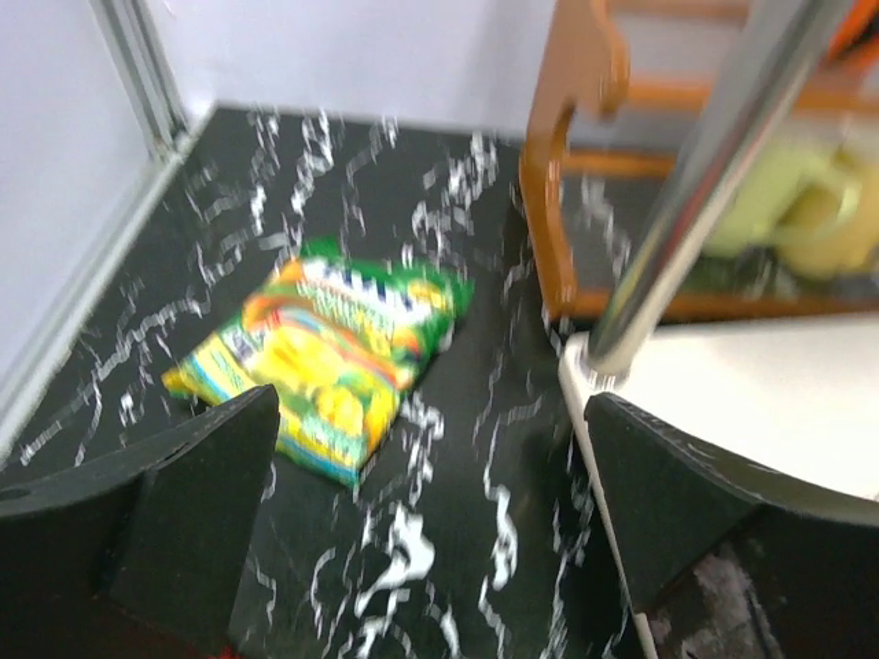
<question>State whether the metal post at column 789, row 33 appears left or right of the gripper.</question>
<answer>right</answer>
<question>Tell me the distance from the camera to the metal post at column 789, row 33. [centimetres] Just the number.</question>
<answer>15.0</answer>
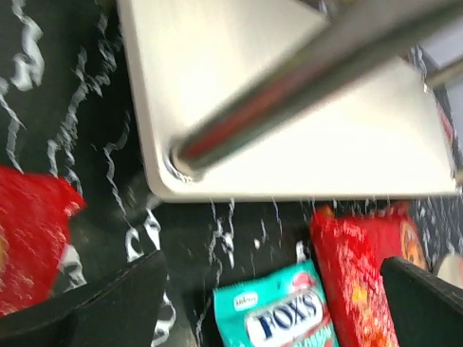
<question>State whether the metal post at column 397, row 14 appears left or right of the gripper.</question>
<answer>right</answer>
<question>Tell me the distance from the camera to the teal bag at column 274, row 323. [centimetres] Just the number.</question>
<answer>29.1</answer>
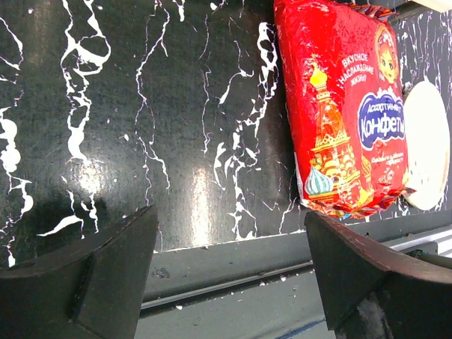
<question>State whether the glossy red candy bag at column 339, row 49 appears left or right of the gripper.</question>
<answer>right</answer>
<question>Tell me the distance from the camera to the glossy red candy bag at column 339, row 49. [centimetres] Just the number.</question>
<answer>26.6</answer>
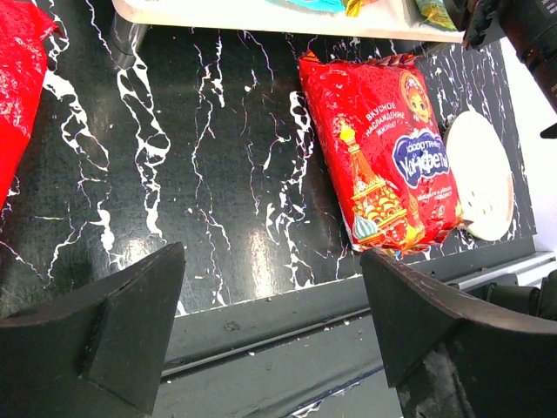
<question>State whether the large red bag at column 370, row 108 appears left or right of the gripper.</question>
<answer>right</answer>
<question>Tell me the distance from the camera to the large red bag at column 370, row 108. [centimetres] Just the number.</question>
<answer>34.8</answer>
